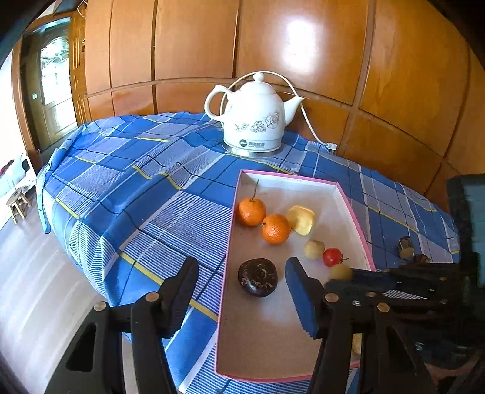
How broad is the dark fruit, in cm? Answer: 4.2 cm.
